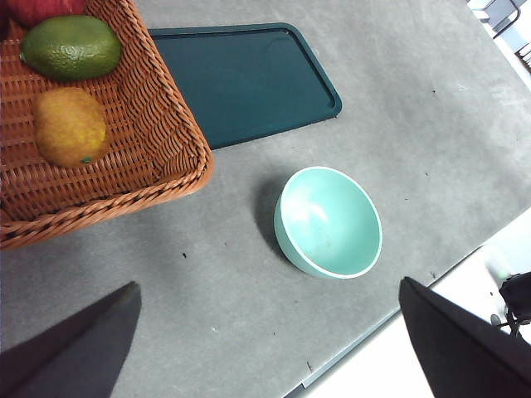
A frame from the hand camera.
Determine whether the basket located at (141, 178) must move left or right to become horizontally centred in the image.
right
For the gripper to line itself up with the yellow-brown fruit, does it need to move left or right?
left
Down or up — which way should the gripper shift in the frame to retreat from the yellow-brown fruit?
down
